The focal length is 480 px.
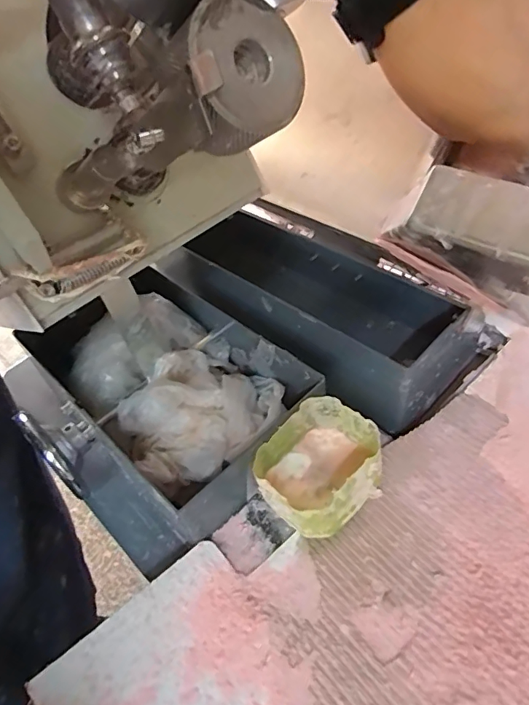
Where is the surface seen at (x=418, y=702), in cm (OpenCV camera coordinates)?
(9.7, 22.1, 30.3)

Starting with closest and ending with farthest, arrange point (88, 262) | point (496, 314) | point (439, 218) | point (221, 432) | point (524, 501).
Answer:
point (439, 218), point (88, 262), point (524, 501), point (221, 432), point (496, 314)

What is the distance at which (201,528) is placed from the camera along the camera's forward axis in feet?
1.26

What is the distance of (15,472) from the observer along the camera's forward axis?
1.502 ft

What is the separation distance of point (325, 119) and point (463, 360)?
0.28 metres

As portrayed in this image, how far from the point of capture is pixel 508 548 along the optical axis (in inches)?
14.02

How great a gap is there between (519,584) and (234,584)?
0.20 m

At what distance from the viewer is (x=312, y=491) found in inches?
15.27

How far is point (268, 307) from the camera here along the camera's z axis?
1.609 ft

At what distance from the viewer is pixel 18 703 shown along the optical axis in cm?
44.7

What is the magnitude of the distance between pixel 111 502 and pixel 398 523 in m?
0.27

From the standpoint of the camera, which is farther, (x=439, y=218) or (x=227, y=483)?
(x=227, y=483)

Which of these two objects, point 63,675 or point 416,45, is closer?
point 416,45

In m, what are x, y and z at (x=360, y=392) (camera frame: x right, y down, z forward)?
(0.092, 0.039, 0.462)

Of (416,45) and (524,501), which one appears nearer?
(416,45)

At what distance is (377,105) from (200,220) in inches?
7.47

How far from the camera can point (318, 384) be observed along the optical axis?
41.0 centimetres

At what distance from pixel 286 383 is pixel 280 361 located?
0.94 inches

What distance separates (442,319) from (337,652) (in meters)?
0.35

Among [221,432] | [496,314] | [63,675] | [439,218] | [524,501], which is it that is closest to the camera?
[439,218]

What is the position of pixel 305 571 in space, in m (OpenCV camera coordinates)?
(0.031, 0.166, 0.364)

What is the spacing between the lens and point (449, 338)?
1.414 ft

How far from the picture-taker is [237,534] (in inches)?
15.38
